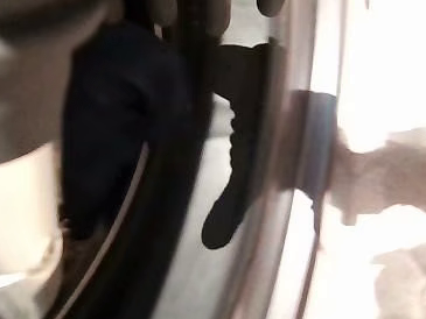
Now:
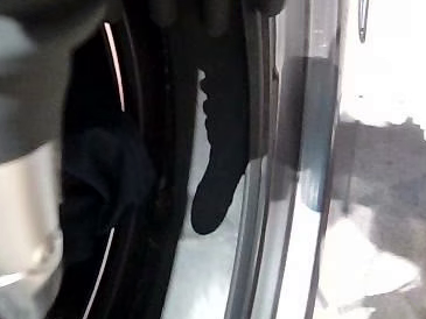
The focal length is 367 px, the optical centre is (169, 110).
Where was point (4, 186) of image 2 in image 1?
on the gripper
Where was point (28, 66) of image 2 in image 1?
on the gripper
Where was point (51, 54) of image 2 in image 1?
on the gripper
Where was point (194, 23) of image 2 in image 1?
out of view
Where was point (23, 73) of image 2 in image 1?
on the gripper
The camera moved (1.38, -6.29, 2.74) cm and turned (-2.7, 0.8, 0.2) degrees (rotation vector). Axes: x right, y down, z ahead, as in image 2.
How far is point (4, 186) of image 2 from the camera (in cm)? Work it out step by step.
Same point in image 1: it moves with the camera, so can't triangulate
Depth ≈ 7.2 cm
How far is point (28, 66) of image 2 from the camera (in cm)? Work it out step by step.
Same point in image 1: it moves with the camera, so can't triangulate
Depth ≈ 6.1 cm
